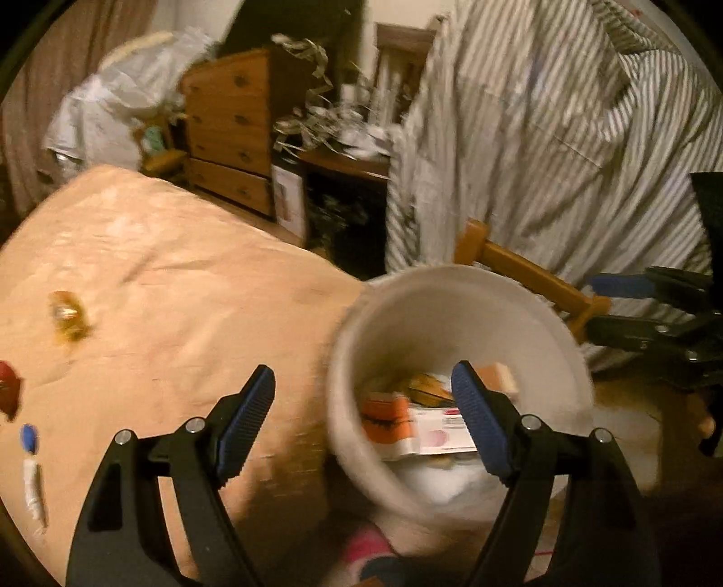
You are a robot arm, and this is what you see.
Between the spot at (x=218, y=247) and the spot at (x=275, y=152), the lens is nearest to the spot at (x=218, y=247).
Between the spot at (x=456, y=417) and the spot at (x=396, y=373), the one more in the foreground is the spot at (x=456, y=417).
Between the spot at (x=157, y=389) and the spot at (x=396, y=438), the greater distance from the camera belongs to the spot at (x=396, y=438).
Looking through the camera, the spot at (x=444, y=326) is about 0.34 m away.
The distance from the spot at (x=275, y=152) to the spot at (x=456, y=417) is 1.11 m.
